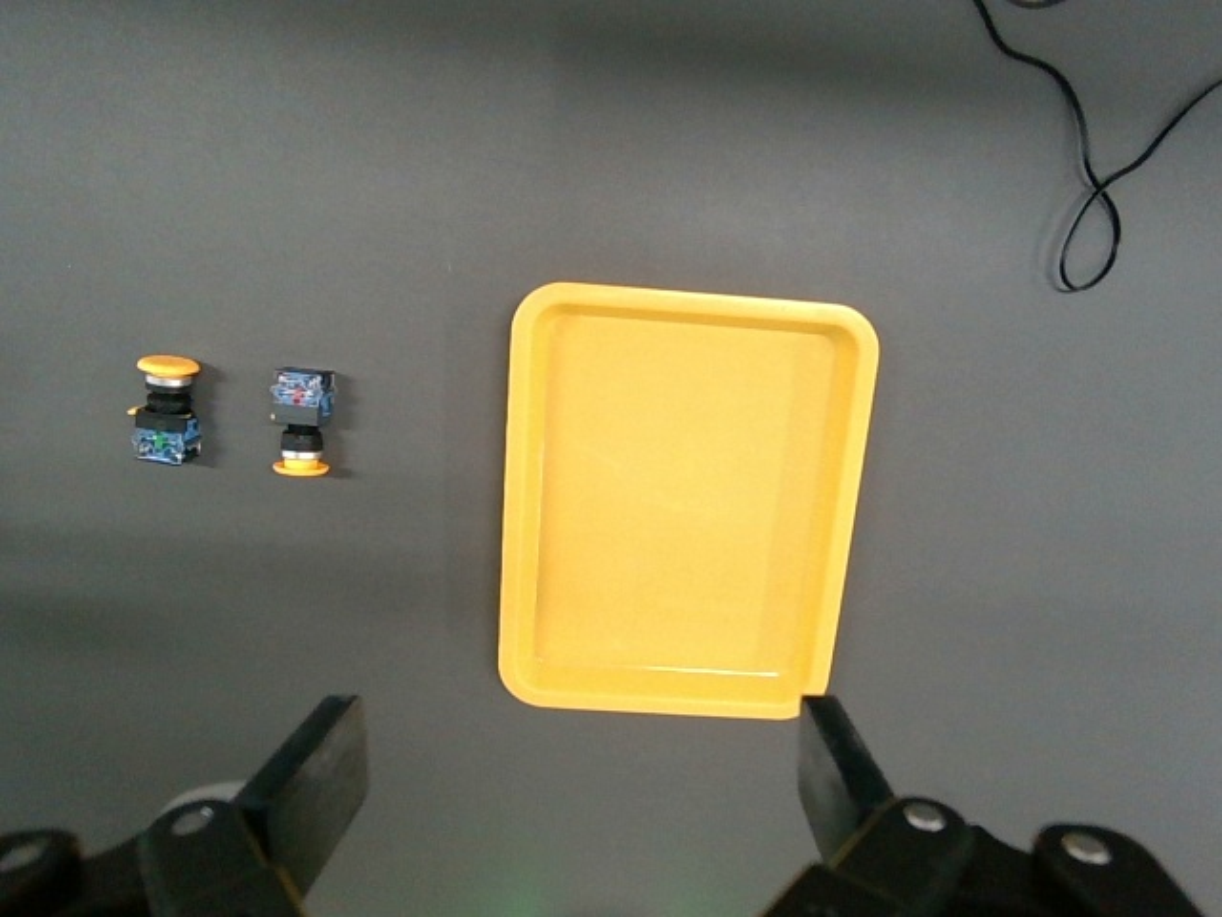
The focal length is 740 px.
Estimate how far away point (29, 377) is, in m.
0.56
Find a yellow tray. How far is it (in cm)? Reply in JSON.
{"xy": [684, 440], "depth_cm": 57.0}
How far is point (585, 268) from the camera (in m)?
0.54
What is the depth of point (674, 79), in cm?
51.2
